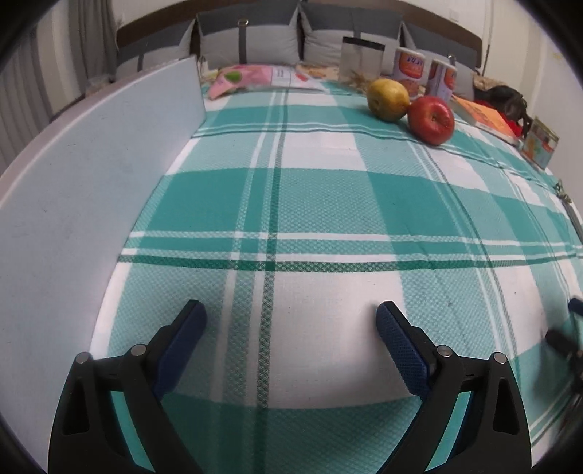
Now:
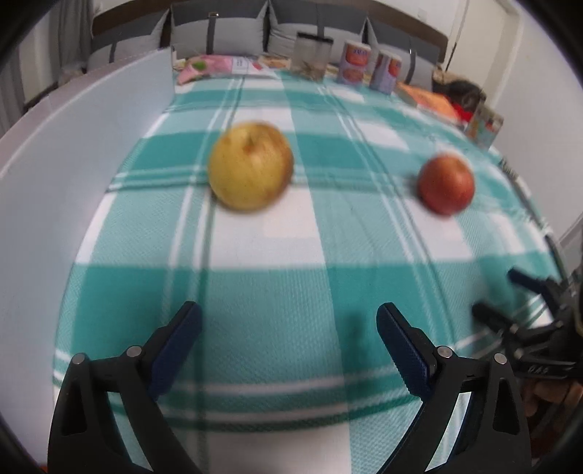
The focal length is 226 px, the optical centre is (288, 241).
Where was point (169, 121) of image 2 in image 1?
[199, 150]
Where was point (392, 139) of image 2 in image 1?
[469, 175]
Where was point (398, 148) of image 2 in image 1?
[478, 190]
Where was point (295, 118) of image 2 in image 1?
[362, 149]
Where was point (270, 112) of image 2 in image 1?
[329, 140]
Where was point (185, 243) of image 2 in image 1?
[231, 368]
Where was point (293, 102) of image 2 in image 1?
[353, 125]
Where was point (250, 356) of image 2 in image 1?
out of view
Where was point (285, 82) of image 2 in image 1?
[337, 96]
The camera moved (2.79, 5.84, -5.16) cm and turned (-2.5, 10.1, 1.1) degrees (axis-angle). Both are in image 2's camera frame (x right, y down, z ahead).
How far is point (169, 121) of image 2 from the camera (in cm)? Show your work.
Same point in image 1: (199, 150)
Lens distortion: too large to triangulate
Depth ≈ 24.4 cm
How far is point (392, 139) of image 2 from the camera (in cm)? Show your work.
Same point in image 1: (469, 175)
Lens distortion: too large to triangulate
Depth ≈ 28.6 cm
